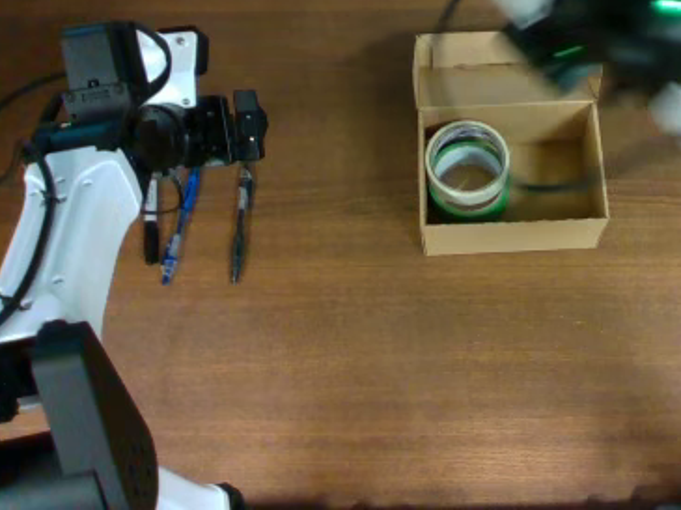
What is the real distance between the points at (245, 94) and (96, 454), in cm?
41.9
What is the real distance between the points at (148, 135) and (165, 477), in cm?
24.6
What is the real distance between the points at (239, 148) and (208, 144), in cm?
3.0
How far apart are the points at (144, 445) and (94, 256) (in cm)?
11.9
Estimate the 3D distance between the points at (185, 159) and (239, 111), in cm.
7.0
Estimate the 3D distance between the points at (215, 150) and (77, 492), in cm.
38.5
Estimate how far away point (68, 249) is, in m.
0.506
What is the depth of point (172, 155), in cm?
73.2
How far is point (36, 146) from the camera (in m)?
0.596
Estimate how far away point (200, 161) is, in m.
0.786
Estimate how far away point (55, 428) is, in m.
0.437
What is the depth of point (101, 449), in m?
0.442
